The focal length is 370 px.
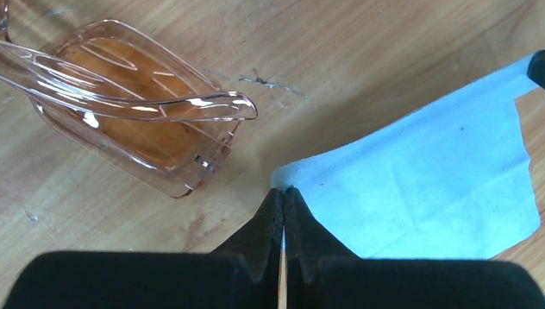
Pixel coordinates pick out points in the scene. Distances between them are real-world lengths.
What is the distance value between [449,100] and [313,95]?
0.067m

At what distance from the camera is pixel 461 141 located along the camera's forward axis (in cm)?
17.9

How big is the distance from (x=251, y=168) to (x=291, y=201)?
0.123ft

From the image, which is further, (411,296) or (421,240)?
(421,240)

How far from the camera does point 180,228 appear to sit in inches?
6.19

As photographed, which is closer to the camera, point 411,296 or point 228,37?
point 411,296

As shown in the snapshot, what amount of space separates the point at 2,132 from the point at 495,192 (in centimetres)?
22.4

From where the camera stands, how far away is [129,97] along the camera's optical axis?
0.134m

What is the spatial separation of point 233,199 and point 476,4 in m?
0.134

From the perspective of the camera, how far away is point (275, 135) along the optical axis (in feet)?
0.503

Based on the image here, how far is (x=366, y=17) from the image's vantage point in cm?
14.5

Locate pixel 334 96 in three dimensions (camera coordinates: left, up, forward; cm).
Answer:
(-2.6, 2.4, 15.4)

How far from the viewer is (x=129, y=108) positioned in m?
0.135

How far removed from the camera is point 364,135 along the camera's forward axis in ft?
0.537

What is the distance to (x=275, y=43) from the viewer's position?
14.0 centimetres

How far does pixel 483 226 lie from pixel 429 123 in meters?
0.077

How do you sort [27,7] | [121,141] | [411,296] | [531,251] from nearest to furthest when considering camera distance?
[411,296] < [27,7] < [121,141] < [531,251]

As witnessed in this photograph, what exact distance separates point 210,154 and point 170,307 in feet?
0.392

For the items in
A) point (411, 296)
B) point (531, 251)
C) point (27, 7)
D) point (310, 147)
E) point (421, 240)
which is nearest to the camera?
point (411, 296)

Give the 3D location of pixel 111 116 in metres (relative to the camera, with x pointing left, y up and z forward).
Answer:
(0.057, 0.013, 0.135)

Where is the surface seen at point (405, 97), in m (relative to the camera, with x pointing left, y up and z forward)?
(-0.059, 0.025, 0.163)

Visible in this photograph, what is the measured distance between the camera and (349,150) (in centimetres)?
16.3

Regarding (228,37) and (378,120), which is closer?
(228,37)
